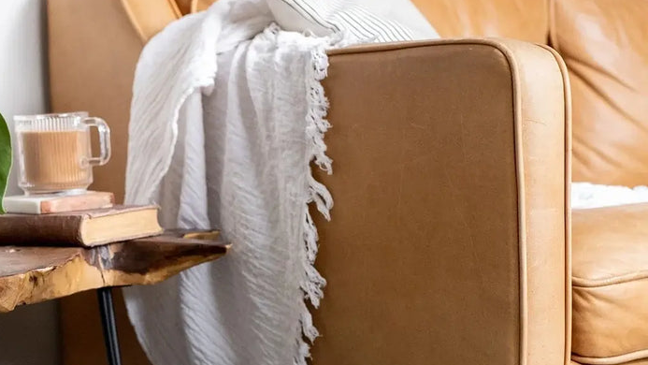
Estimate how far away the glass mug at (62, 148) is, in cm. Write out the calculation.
Opposite edges: (16, 151), (111, 151)
Real size ≈ 10.7 cm
Size in the image = 111 − 16 = 95 px
Focal length ≈ 2570 px
Depth = focal length × real size ÷ size in the image = 2570 × 10.7 ÷ 95 = 289.5 cm
